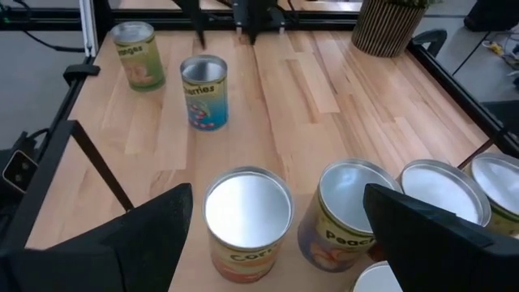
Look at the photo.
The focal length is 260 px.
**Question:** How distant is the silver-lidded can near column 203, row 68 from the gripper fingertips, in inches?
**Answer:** about 12 inches

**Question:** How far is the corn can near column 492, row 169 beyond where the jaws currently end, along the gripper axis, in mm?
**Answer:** about 118 millimeters

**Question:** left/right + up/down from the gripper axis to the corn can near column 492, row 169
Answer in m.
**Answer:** right 0.20 meters, then down 0.04 meters

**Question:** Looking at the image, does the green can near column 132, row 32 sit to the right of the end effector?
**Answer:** no

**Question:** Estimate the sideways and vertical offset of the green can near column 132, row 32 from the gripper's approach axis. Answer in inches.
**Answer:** left 9 inches, then up 3 inches

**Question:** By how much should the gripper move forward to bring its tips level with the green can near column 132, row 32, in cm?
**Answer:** about 37 centimeters

